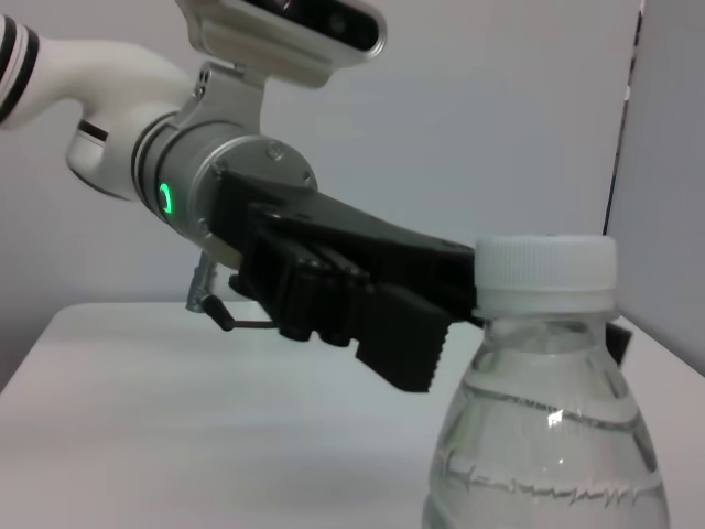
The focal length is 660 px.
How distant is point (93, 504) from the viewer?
0.390 m

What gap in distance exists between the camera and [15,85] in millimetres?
312

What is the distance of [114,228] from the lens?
26.98 inches

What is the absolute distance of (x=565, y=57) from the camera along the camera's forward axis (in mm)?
702

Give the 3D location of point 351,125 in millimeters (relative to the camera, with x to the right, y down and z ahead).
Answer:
(-8, -145, 687)

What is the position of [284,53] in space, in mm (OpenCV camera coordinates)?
(-30, -84, 264)

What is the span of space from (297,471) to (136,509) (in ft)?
0.324

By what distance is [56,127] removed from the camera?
0.640 metres

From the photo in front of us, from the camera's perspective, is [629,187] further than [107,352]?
Yes

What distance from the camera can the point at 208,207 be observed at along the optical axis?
256 millimetres

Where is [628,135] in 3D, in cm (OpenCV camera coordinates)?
(29.3, -14.3, 73.5)

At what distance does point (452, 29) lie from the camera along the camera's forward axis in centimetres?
67.1

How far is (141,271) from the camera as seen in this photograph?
27.83 inches

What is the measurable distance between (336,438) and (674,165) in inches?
17.32

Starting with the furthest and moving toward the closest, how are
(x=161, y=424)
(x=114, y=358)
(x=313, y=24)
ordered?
(x=114, y=358), (x=161, y=424), (x=313, y=24)

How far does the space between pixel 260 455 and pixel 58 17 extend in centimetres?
44.4

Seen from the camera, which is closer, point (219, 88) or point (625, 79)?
point (219, 88)

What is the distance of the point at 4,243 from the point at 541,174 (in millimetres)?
565

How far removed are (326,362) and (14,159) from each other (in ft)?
1.182

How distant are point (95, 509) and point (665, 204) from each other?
58.2 centimetres

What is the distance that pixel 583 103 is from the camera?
2.368ft

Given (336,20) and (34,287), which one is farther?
(34,287)

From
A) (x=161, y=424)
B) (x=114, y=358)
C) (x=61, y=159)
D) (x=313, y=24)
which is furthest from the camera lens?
(x=61, y=159)
